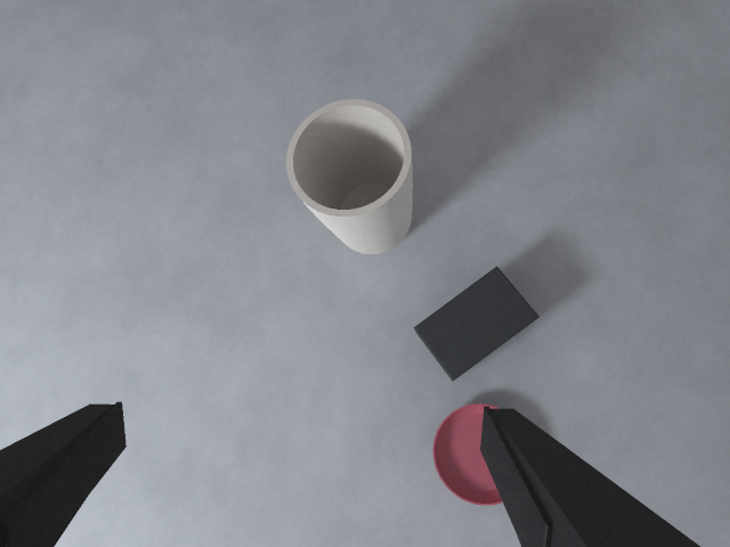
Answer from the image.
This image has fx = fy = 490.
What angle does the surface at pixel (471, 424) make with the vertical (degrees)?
90°
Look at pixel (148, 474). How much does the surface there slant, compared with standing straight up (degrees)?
90°
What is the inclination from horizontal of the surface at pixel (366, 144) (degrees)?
87°
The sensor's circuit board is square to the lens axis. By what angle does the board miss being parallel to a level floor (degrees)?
16°
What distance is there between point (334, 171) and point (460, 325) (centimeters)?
15.7 centimeters
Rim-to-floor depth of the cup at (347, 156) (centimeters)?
11.5 centimeters
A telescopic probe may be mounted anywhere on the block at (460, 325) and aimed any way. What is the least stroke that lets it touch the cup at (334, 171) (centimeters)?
6.7 centimeters
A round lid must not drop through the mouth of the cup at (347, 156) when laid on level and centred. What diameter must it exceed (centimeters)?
7.3 centimeters
